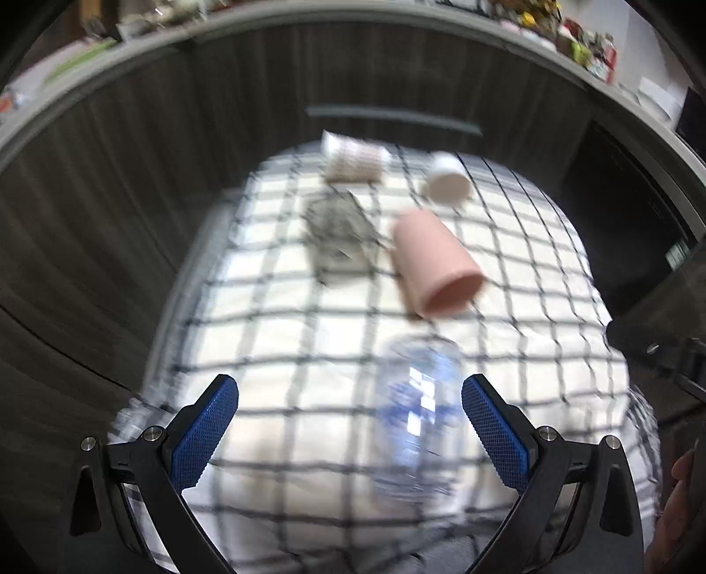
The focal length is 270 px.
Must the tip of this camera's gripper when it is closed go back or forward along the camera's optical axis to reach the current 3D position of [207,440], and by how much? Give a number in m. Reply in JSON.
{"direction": "back", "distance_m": 0.055}

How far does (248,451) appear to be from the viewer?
0.198 metres

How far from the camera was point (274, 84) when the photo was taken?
626 millimetres

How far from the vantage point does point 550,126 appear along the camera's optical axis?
620 millimetres

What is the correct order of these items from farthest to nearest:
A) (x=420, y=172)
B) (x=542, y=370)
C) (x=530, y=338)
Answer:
(x=420, y=172) > (x=530, y=338) > (x=542, y=370)

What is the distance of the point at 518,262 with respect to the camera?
325 millimetres

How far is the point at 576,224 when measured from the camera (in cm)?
71.8

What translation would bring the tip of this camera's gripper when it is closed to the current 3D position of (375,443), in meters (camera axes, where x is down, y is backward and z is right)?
(0.088, -0.077, 0.022)

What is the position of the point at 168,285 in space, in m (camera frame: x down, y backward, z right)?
(-0.043, -0.704, -0.564)

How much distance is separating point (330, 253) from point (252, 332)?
0.127 meters

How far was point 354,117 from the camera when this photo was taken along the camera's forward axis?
2.420 feet

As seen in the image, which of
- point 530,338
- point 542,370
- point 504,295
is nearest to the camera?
point 542,370

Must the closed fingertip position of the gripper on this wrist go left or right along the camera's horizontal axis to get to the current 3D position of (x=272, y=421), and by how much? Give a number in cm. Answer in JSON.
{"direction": "left", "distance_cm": 6.8}

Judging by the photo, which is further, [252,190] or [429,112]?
[429,112]

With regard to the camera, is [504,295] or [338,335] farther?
[504,295]

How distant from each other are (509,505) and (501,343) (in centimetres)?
17.6

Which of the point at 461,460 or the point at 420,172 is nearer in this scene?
the point at 461,460

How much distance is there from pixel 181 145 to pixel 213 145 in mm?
189

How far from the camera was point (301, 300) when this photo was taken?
0.280 m

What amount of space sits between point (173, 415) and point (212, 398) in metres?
0.191

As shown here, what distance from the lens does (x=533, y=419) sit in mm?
214

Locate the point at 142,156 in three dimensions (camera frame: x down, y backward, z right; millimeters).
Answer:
(-374, -479, -545)

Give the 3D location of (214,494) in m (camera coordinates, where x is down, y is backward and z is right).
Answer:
(0.173, -0.173, -0.121)

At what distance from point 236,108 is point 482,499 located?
1094mm

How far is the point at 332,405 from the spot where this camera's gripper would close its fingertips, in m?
0.113

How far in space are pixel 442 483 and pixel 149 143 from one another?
2.975ft

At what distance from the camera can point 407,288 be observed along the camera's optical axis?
0.293 meters
